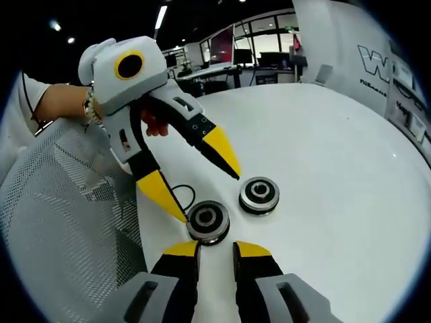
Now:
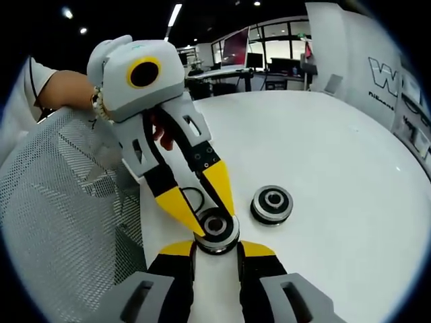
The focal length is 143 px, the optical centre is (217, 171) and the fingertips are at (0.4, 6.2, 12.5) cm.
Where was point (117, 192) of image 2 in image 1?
[116, 197]
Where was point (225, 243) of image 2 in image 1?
[215, 233]
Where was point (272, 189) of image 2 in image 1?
[258, 180]
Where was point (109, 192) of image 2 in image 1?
[109, 198]
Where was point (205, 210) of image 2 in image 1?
[196, 204]
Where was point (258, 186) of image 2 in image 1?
[244, 178]
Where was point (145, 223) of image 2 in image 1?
[143, 222]
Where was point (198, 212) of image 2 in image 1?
[190, 206]
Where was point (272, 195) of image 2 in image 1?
[258, 186]
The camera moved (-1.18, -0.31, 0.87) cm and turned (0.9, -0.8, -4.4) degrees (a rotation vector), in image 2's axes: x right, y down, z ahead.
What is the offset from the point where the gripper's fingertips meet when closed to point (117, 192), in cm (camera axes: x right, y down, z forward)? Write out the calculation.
Match in image 1: (116, 197)
Lens distortion: too large to triangulate
Depth by eye: about 17.5 cm
Right of the camera: about -15.0 cm
Down from the camera: about 3.2 cm
Offset = (right, down, depth) - fingertips = (-15.0, 3.2, 17.5) - (0.4, 6.2, 12.5) = (-15.4, -3.0, 5.0) cm
Would closing now pinch that exact spot? no
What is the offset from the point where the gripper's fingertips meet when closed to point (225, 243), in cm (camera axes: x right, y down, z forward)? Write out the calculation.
Match in image 1: (215, 233)
Lens distortion: too large to triangulate
Depth by eye: about 10.8 cm
Right of the camera: about 0.7 cm
Down from the camera: about 6.0 cm
Offset = (right, down, depth) - fingertips = (0.7, 6.0, 10.8) - (0.4, 6.2, 12.5) = (0.3, -0.2, -1.7) cm
Would closing now pinch that exact spot? yes
